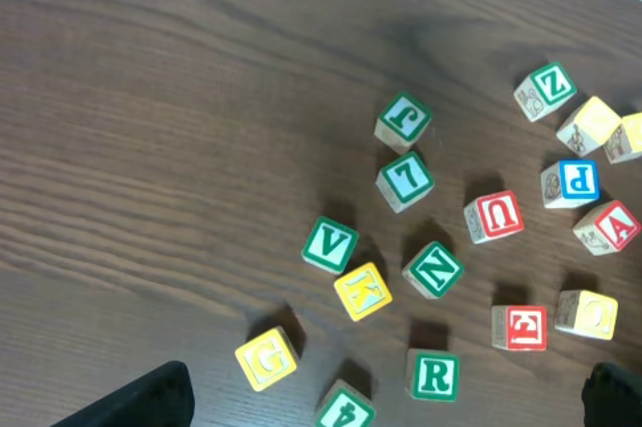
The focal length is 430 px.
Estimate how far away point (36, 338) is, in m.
0.29
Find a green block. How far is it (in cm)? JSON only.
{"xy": [333, 239], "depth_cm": 29.2}
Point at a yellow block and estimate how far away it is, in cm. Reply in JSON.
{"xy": [360, 287], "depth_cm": 28.9}
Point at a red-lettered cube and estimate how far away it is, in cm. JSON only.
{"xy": [492, 212], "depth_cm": 30.9}
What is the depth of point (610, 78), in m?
0.38
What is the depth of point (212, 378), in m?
0.30
